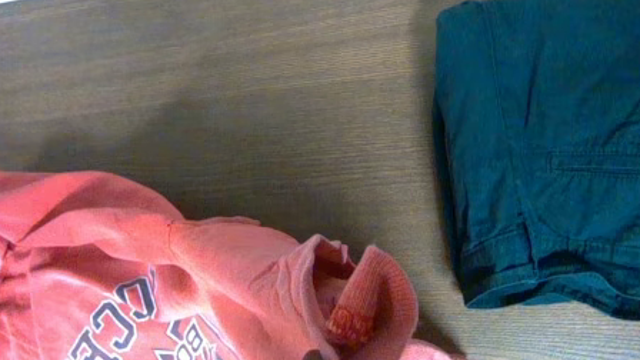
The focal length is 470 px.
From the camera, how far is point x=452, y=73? 375 mm
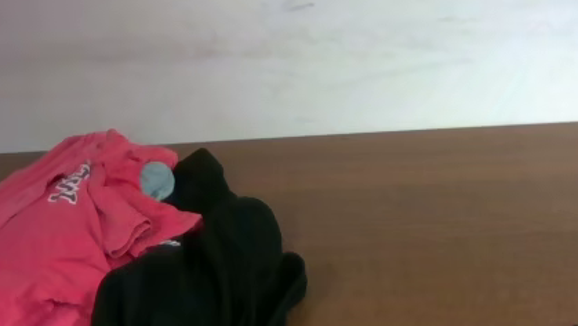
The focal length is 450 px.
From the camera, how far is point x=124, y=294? 292 mm
